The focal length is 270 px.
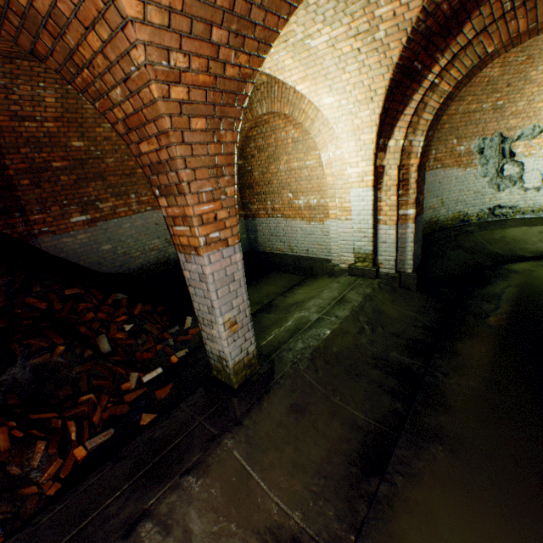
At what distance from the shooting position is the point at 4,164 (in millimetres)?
4734

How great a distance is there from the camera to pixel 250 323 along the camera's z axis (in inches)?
121

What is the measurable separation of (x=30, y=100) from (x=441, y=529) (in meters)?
7.48

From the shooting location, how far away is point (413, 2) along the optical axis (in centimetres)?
317

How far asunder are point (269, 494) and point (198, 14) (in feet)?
12.3

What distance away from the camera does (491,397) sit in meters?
3.30

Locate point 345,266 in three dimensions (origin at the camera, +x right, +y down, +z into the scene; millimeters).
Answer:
(1729, -109, 6324)

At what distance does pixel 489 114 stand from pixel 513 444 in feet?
24.6

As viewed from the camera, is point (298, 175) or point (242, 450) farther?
point (298, 175)

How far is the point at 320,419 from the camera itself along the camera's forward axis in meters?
3.09

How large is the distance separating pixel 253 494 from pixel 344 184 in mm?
5261

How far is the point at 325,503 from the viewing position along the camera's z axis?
7.82 feet

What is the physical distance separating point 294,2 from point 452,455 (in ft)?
14.2

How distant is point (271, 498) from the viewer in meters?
2.43

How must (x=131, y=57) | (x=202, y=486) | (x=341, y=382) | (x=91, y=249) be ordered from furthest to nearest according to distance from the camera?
(x=91, y=249) → (x=341, y=382) → (x=202, y=486) → (x=131, y=57)

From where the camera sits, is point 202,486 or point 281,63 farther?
point 281,63

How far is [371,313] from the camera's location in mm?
4789

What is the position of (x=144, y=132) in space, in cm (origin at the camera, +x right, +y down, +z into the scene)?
(-100, -109, 214)

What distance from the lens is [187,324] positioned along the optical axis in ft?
19.5

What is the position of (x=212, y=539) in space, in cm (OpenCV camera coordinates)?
(-47, 213, 216)

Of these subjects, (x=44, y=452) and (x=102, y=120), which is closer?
(x=44, y=452)

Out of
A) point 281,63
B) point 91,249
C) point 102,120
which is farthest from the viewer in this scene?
point 91,249

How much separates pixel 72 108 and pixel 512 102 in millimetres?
9582
